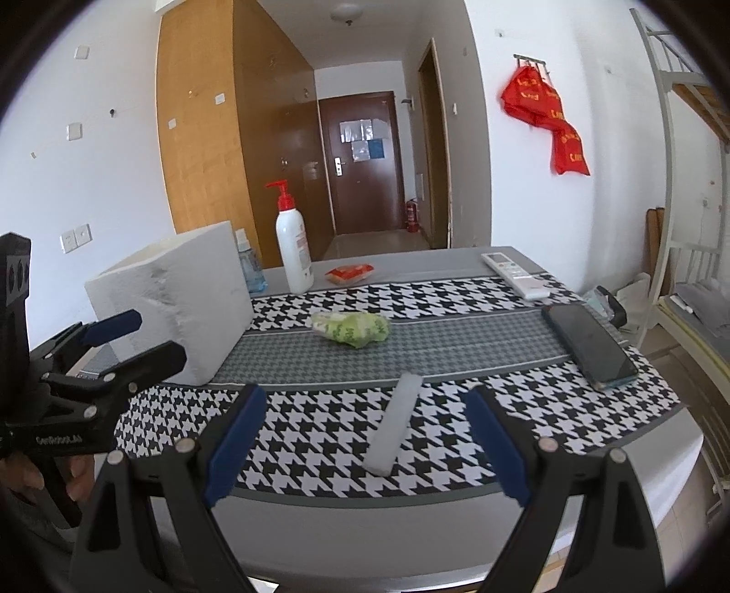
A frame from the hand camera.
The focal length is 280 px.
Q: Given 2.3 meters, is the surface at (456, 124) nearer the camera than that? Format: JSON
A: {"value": true}
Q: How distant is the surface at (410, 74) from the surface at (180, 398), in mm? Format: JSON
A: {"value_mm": 3691}
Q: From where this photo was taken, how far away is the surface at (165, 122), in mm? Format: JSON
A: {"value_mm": 1084}
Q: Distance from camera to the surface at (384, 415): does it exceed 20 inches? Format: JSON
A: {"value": false}
